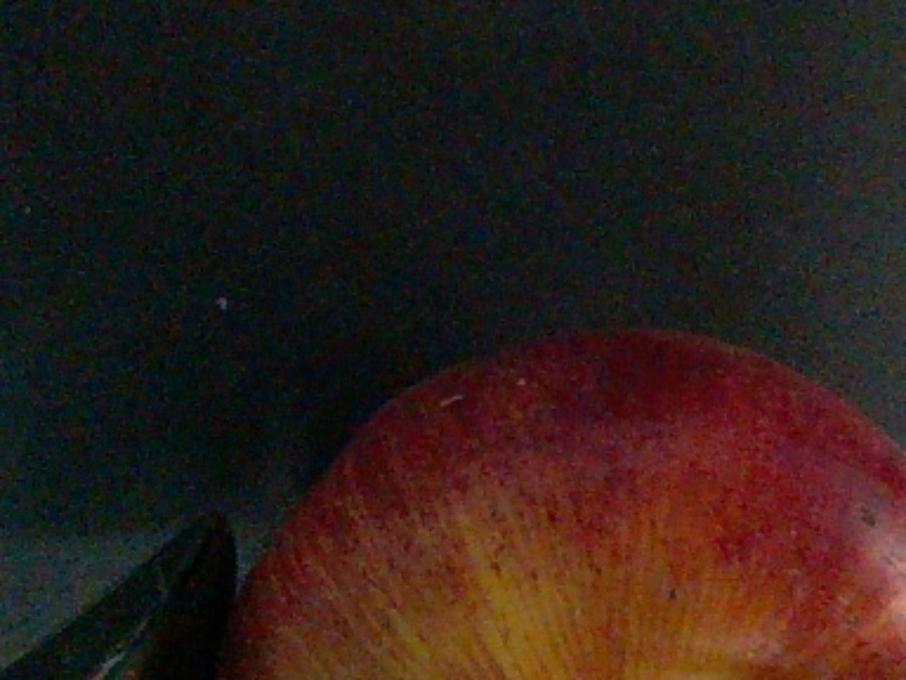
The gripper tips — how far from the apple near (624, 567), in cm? About 2.9 centimeters straight-line.
